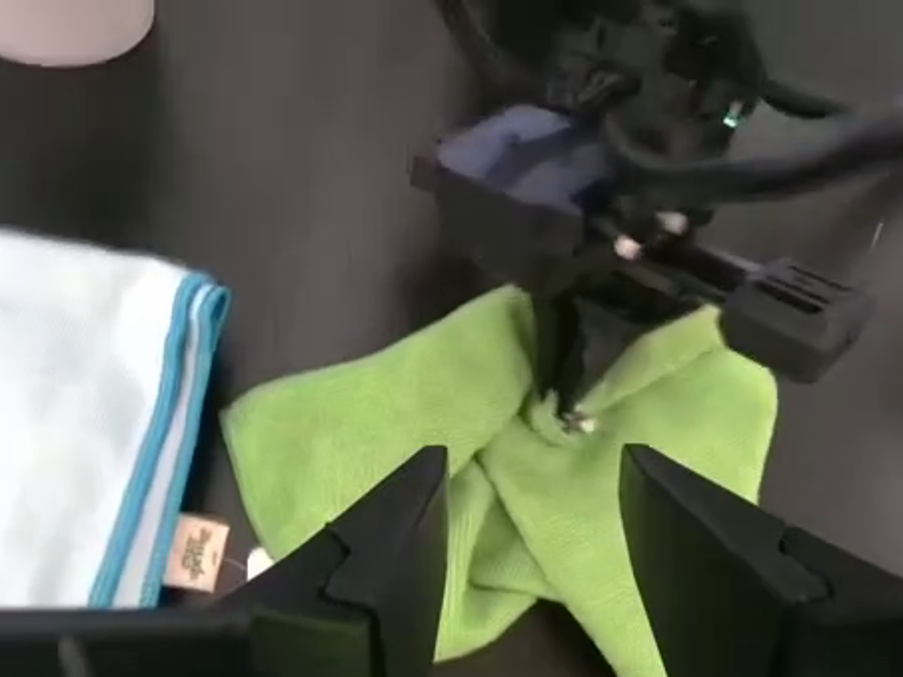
- Would a gripper starting at the right edge of the image have less or more risk of hitting the towel at (26, 346) than one at the left edge?
- Less.
- If the left side of the image is trimmed away right up to the gripper, is the blank-looking tag at (196, 558) removed?
- Yes.
